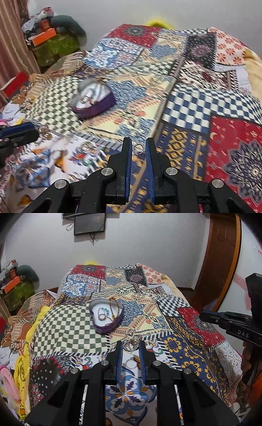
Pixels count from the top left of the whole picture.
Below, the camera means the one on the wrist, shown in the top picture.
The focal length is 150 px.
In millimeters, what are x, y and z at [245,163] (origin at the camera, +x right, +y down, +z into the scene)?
(181, 92, 175)

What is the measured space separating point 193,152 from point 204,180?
5.3cm

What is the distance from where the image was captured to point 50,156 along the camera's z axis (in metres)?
0.214

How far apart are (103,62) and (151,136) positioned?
17.09 inches

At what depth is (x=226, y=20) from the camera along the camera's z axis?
963 mm

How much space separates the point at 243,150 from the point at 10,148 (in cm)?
33.6

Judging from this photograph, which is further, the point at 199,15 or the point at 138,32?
the point at 199,15

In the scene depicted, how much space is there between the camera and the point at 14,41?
4.329 ft

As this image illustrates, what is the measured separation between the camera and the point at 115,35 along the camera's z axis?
666 millimetres

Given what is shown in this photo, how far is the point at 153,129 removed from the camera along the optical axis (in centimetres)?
24.1

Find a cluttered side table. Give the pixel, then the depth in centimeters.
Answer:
[50, 42], 136.0 centimeters

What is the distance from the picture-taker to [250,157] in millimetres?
177

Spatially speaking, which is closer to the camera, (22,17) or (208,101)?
(208,101)

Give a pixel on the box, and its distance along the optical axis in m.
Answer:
(94, 100), 0.326 m

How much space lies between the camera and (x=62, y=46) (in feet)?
4.948

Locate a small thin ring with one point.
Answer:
[138, 148]

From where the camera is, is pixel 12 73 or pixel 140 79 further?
pixel 12 73

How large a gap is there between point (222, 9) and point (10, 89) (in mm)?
1968

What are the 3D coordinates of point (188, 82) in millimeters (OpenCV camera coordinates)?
(150, -64, 372)

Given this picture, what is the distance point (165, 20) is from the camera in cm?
122.4
